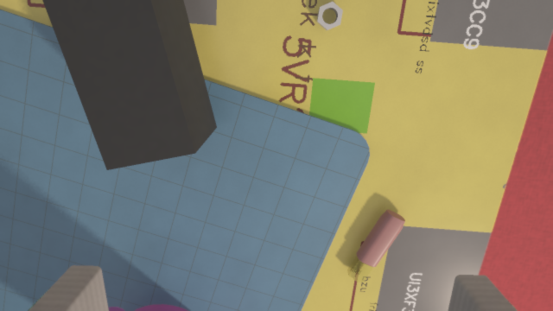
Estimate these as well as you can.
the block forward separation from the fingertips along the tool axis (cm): 6.8
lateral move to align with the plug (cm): right by 6.4
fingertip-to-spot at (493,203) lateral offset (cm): right by 14.3
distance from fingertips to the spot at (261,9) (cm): 15.5
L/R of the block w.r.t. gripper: left
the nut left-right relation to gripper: right
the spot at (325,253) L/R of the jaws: right
